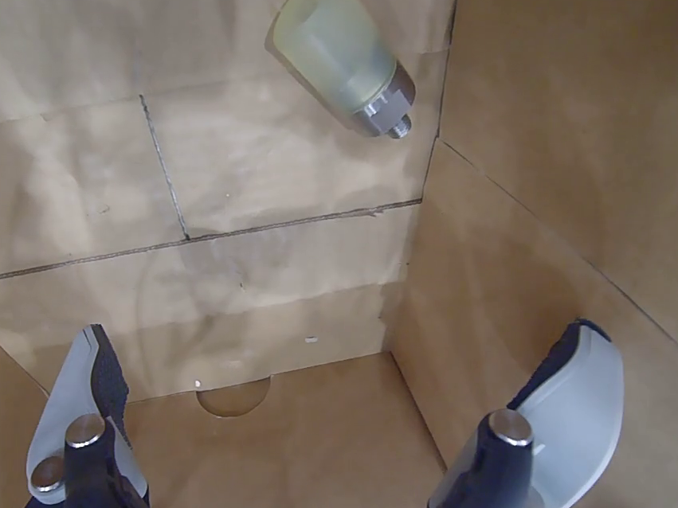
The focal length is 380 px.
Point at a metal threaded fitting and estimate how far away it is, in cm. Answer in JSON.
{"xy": [334, 64], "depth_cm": 12.8}
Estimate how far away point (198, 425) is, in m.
0.241
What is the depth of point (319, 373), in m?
0.258
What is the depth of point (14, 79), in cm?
11.9
